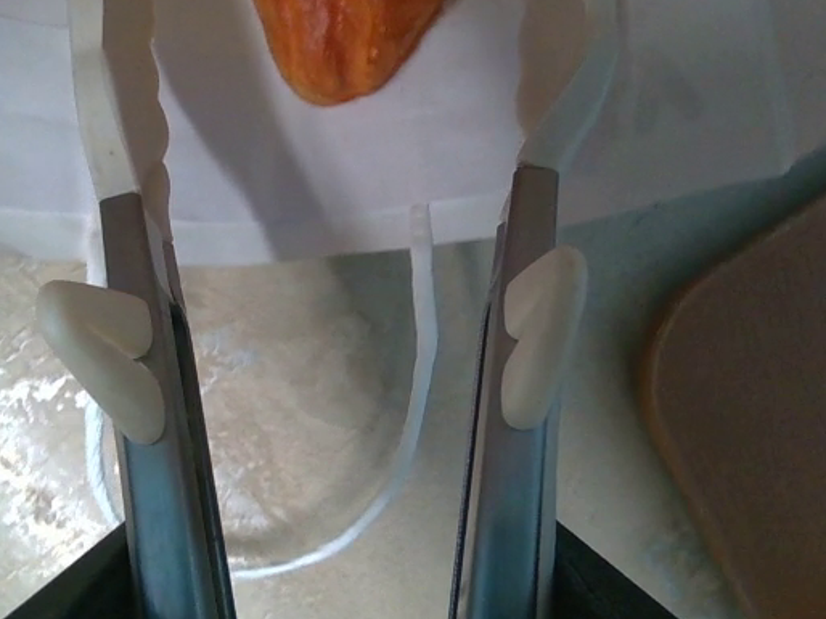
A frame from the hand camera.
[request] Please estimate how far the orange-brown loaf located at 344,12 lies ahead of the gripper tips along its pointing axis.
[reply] 3.5 in
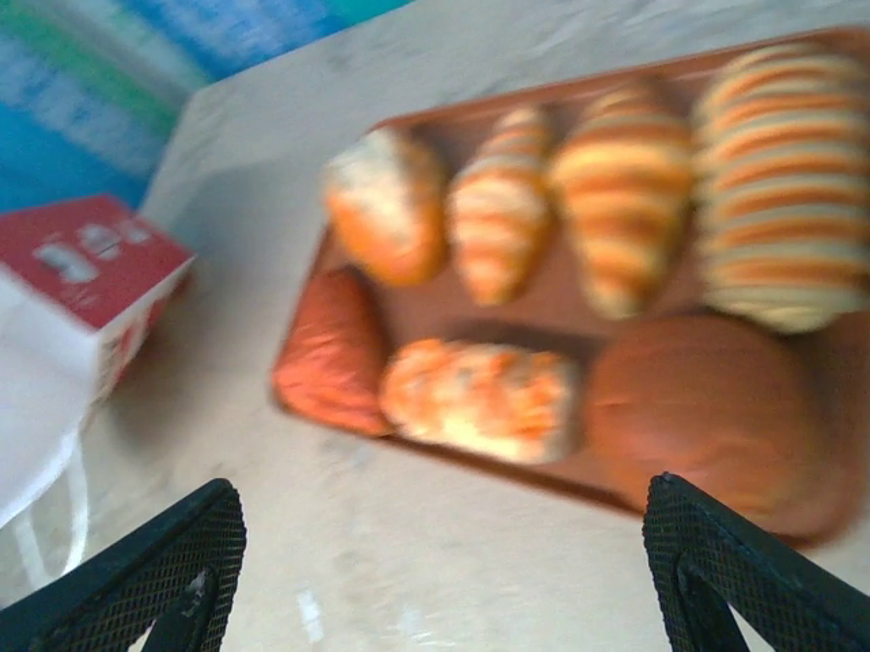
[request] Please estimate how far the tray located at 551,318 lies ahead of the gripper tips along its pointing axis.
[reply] 8.4 in
